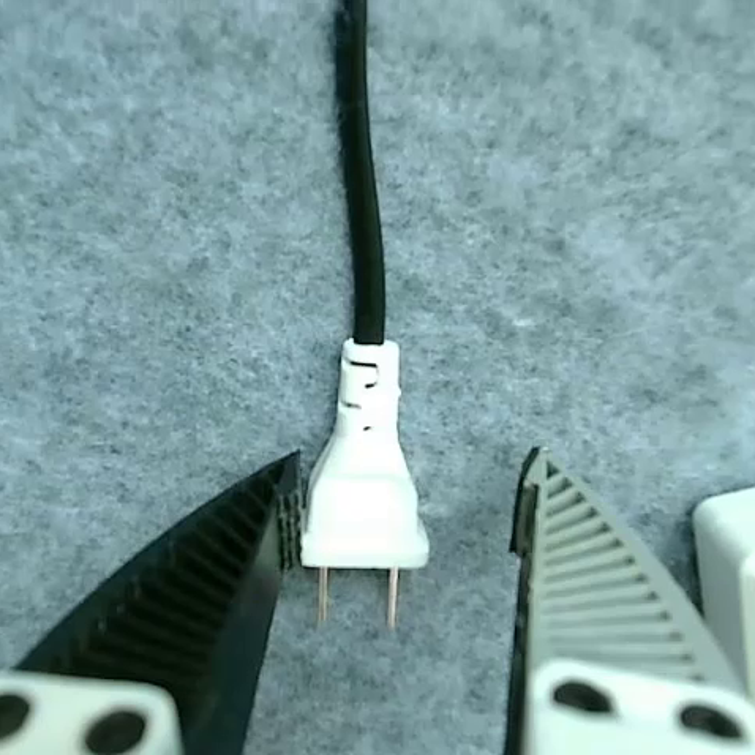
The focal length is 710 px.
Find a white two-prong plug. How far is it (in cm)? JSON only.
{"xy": [364, 525], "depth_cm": 12.3}
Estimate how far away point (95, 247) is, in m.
0.116
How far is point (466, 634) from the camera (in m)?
0.143
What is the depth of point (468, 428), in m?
0.128
